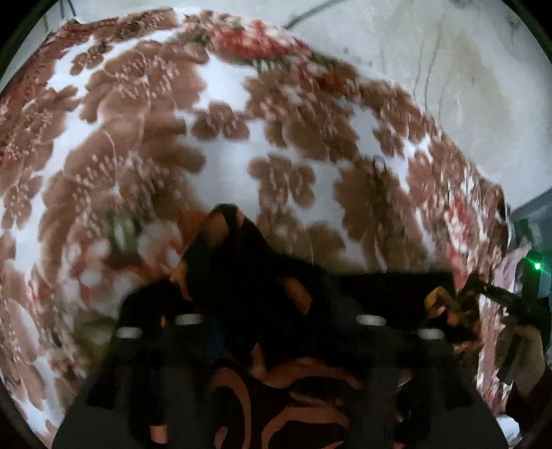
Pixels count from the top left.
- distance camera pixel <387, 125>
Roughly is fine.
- 37 cm.
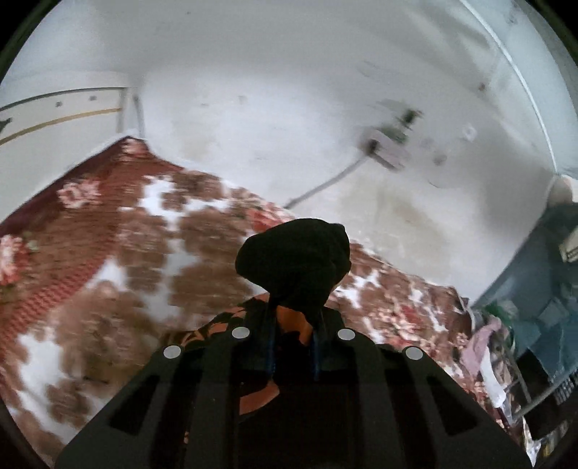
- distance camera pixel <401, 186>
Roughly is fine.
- 75 cm.
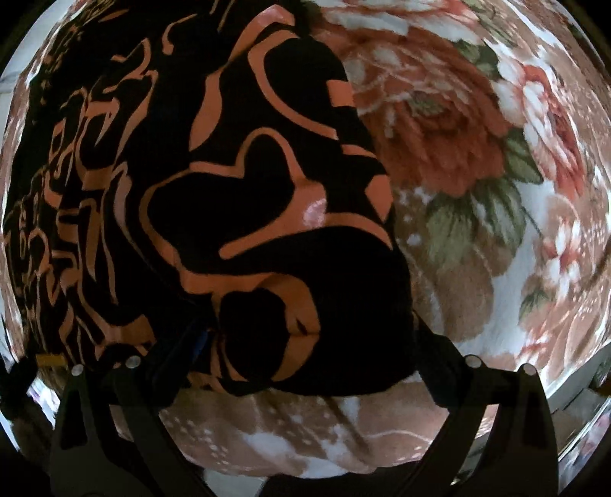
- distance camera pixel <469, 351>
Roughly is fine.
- 12 cm.
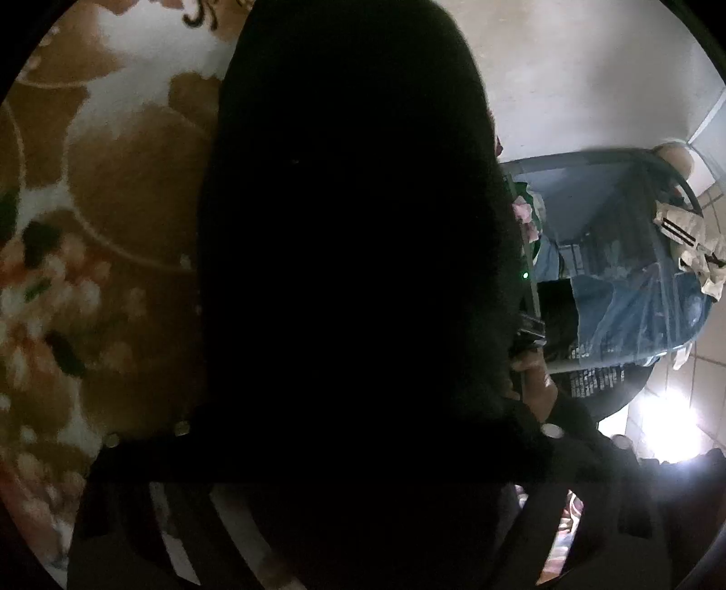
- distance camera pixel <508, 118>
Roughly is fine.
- 72 cm.
